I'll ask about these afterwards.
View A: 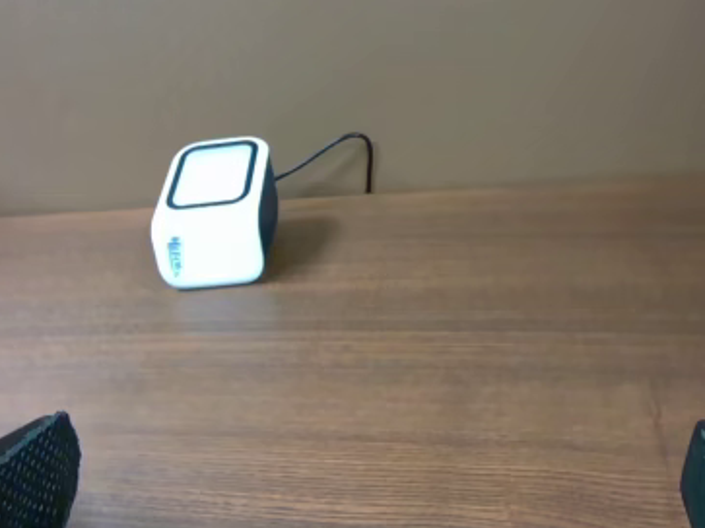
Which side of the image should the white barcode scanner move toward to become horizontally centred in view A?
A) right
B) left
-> A)
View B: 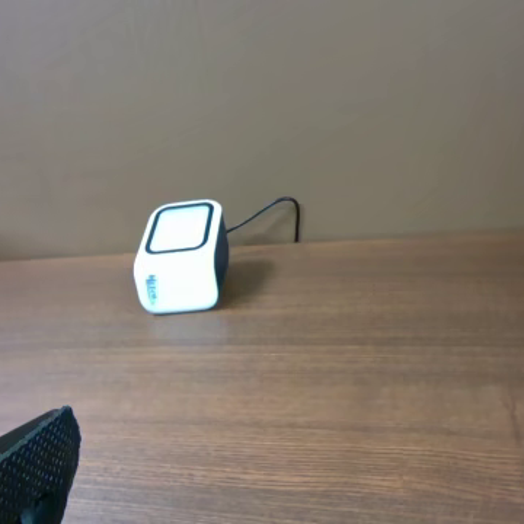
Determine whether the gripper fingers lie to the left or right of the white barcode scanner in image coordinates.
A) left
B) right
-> B)
